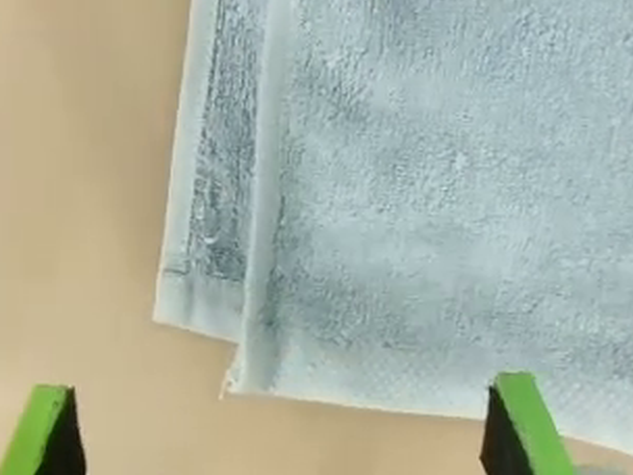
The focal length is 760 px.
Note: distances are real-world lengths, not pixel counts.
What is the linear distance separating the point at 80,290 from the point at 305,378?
0.07 m

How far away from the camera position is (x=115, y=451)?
0.773 feet

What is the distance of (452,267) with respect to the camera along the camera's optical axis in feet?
0.65

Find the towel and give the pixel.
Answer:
[538,57]

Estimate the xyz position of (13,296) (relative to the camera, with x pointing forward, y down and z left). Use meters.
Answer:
(0.222, 0.019, 0.094)

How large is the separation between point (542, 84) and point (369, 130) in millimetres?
45

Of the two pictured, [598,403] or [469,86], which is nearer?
[469,86]

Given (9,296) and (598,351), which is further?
(9,296)

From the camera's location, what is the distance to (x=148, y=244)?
20.9 cm

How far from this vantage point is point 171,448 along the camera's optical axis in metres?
0.23

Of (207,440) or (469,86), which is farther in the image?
(207,440)

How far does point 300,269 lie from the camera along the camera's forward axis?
205 mm

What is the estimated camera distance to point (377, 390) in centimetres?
21.4

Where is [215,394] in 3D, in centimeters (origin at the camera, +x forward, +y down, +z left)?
(22.2, 4.7, 3.0)

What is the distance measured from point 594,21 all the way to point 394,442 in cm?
13.1

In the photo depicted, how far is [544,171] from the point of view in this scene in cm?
18.7

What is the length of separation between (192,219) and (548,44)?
0.10 metres

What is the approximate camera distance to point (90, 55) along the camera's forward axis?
0.633ft
